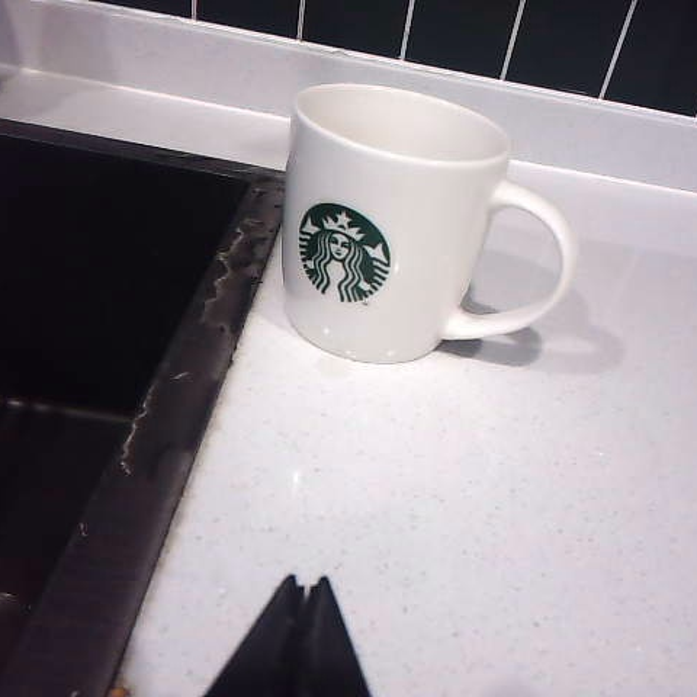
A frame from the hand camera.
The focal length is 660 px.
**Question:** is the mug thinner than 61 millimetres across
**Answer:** Nope.

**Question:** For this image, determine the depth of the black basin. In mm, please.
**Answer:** 435 millimetres.

